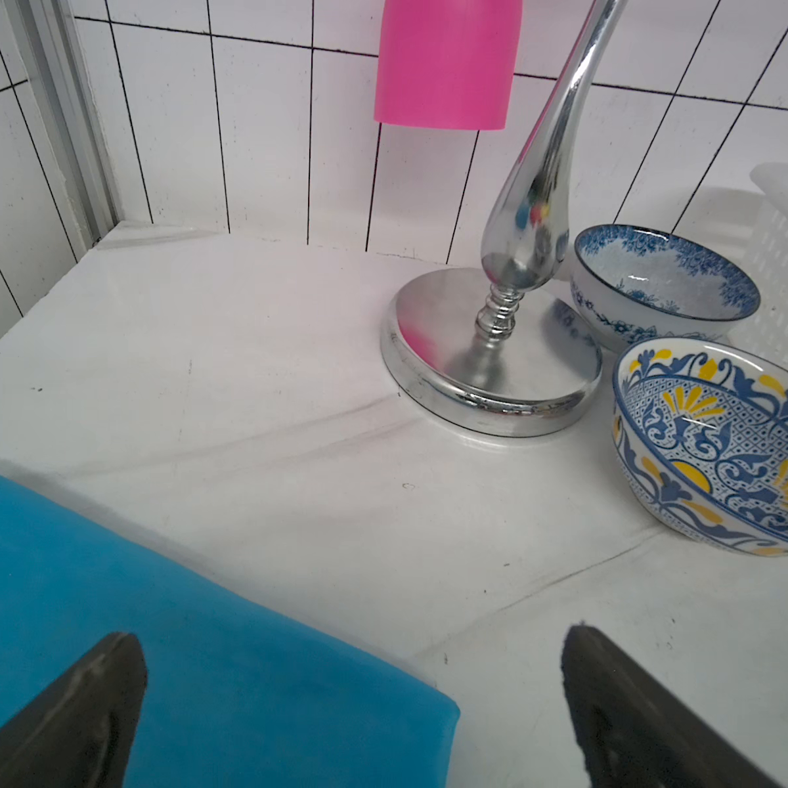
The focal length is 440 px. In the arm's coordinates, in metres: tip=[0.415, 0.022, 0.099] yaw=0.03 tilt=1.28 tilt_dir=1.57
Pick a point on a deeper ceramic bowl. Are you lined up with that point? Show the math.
Deeper ceramic bowl: at (753, 466)
Spot straight below the gripper: (311, 738)
Offset right in the image ≈ 0.229 m
Offset up in the image ≈ 0.109 m
Image right, in the arm's axes = (cos(yaw), sin(yaw)) = (cos(0.03), sin(0.03)) = (1.000, 0.030)
Image up, in the arm's axes = (-sin(yaw), cos(yaw)) = (-0.030, 1.000)
Move = offset right × image right + offset up × image up = 0.229 × (1.000, 0.030) + 0.109 × (-0.030, 1.000) = (0.226, 0.116) m
New position = tip + move = (0.415, 0.022) + (0.226, 0.116) = (0.641, 0.138) m
Length of the move = √(0.226² + 0.116²) = 0.254 m
Lined up (within 0.02 m)? 0.254 ≥ 0.02, so no
